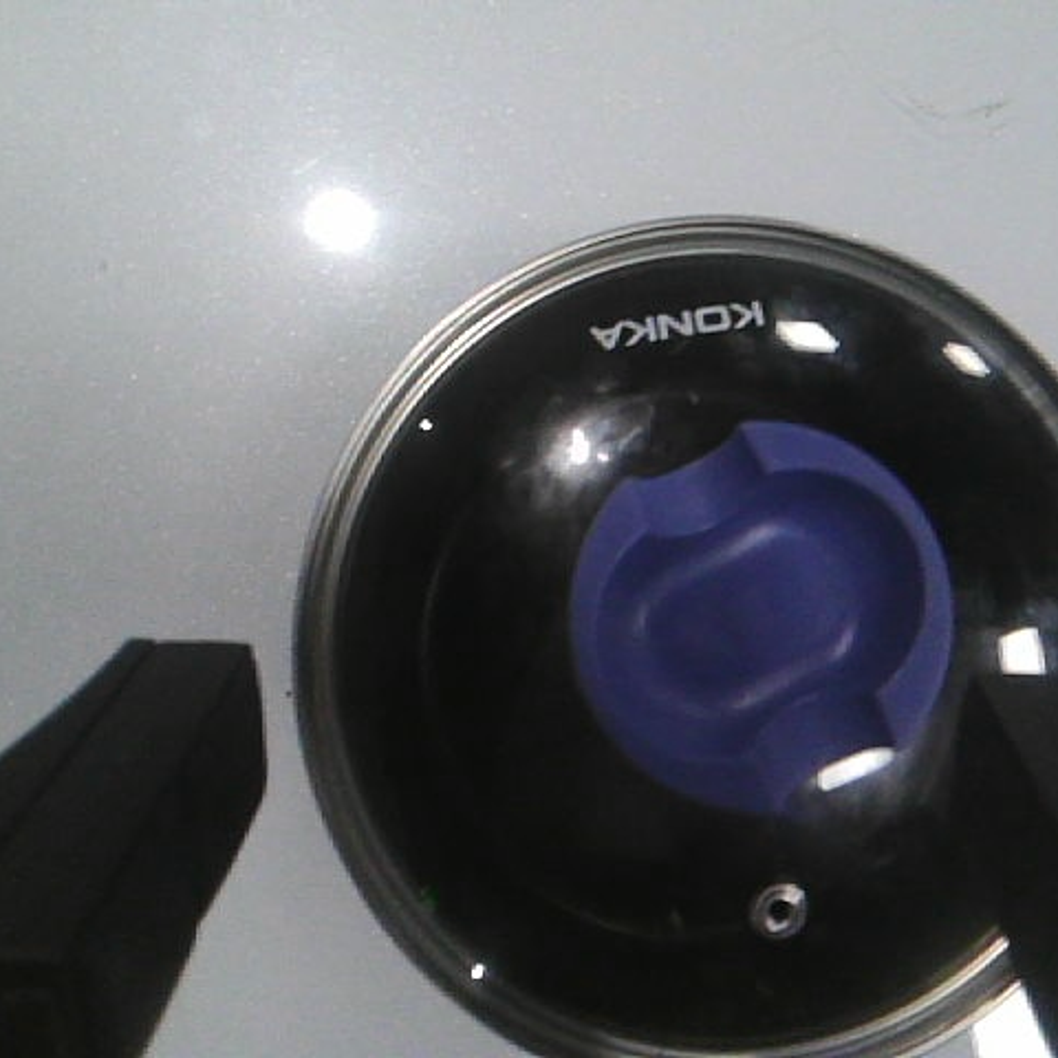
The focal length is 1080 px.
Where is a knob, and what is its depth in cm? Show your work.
Pixel: (768, 624)
Edge pixels: (588, 705), (937, 540)
Apparent span = √((937 − 588)² + (705 − 540)²) = 386 px
True span ≈ 6.1 cm
Depth = focal length × true span / apparent span = 1080 × 6.1 / 386 = 17.1 cm
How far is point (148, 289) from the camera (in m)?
0.33
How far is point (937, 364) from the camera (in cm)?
22.5
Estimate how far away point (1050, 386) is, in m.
0.23
